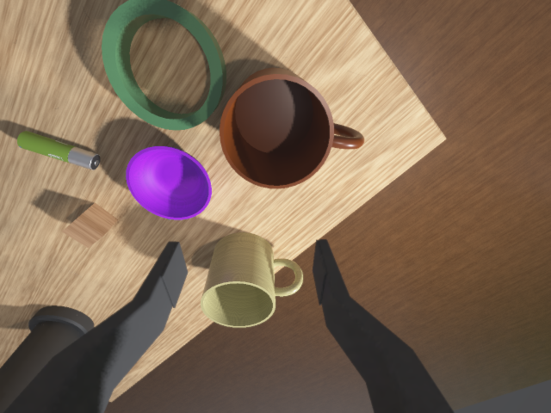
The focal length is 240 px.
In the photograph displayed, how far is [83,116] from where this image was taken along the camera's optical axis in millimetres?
239

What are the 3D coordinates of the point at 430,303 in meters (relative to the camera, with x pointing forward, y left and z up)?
(1.902, -1.237, -0.771)

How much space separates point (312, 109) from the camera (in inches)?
9.37

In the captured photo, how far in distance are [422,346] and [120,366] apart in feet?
9.56

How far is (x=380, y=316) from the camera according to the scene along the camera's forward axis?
6.482 ft

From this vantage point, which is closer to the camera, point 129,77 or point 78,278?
point 129,77

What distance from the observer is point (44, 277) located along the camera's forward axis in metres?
0.36

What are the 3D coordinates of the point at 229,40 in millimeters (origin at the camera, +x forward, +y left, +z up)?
(209, 40, 145)

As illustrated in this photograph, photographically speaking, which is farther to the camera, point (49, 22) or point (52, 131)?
point (52, 131)

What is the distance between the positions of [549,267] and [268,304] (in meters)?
2.45

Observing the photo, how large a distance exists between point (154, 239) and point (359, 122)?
29.6 centimetres

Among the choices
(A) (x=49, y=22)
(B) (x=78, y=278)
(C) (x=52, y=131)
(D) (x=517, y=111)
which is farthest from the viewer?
(D) (x=517, y=111)

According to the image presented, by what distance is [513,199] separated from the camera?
1386 mm

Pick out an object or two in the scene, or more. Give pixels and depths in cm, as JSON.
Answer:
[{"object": "bowl", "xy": [169, 182], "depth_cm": 27.7}, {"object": "block", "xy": [90, 225], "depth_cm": 27.3}, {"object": "battery", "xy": [58, 150], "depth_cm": 23.9}, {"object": "mug", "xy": [280, 130], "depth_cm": 24.8}]

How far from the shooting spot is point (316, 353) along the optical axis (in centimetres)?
227.0

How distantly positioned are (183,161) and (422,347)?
2.86m

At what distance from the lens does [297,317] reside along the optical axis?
1952mm

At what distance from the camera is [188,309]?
41.2cm
